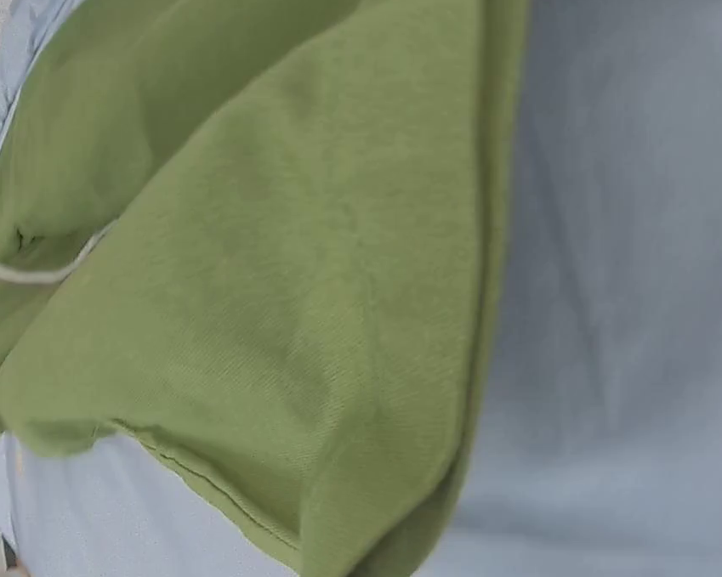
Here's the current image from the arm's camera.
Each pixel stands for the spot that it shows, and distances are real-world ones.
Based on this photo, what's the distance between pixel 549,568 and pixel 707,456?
4.1 cm
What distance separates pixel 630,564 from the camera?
7.1 cm
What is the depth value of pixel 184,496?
16.7 cm
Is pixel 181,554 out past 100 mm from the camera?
Yes
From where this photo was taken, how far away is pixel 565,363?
8.8 cm
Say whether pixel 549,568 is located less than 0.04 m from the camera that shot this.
No
